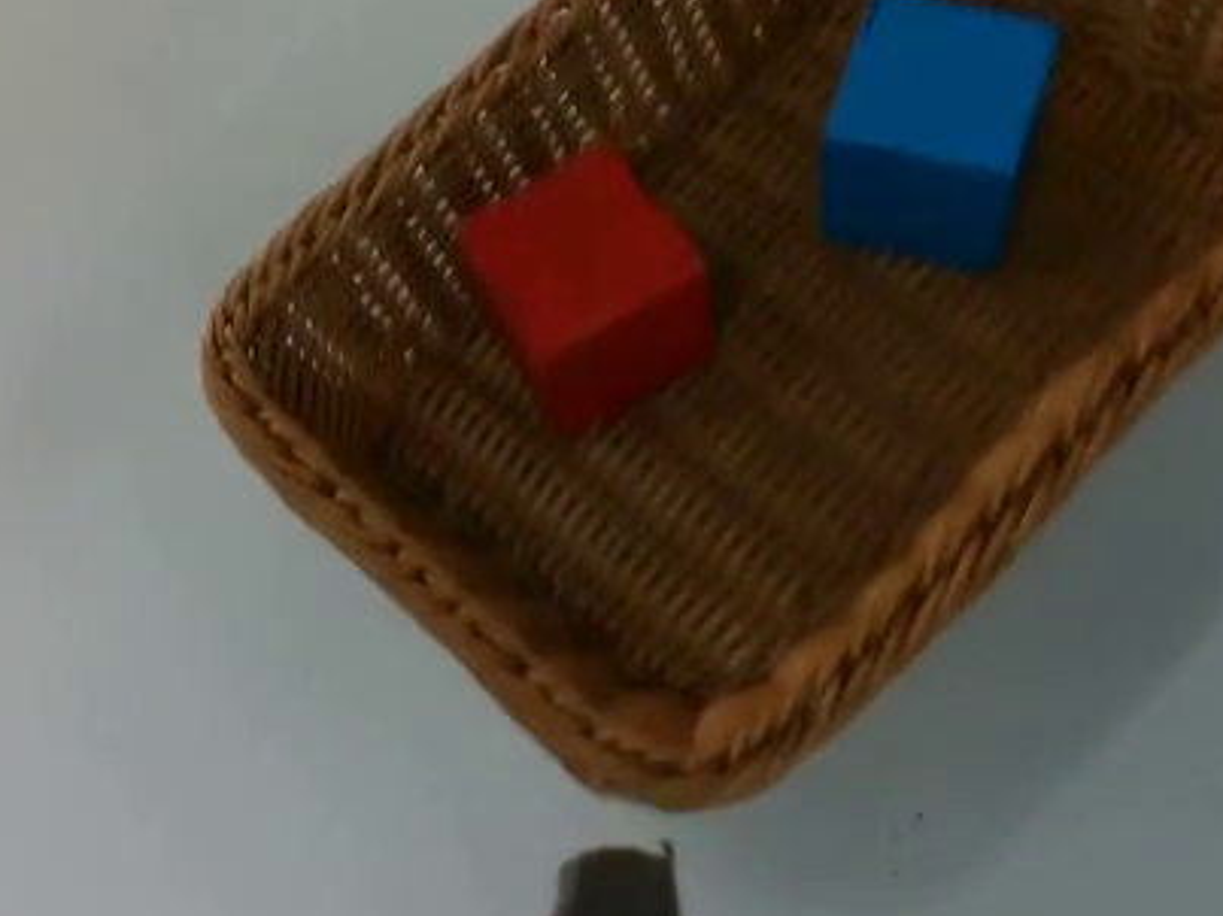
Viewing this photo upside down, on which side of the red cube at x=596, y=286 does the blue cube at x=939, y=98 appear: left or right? left
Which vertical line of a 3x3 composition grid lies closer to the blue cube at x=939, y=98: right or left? right
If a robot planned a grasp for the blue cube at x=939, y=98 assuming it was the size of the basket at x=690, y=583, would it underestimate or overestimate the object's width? overestimate
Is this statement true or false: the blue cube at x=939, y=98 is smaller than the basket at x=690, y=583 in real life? true
